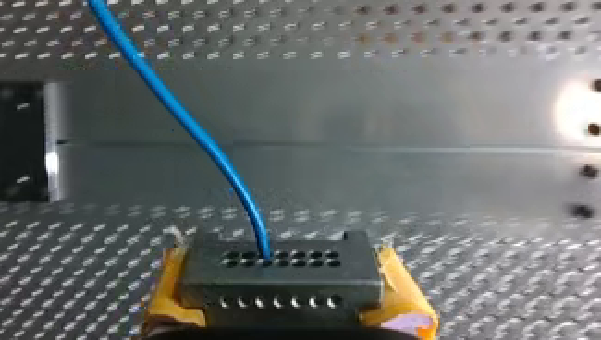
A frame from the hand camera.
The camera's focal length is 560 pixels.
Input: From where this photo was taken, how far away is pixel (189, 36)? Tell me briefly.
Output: I'd say 42.8 cm.
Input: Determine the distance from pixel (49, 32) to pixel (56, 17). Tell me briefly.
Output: The distance is about 1.3 cm.
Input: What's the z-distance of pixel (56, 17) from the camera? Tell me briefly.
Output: That's 43.7 cm.
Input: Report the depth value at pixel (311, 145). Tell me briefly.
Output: Estimated at 43.2 cm.
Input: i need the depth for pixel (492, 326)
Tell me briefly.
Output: Looks like 43.9 cm.
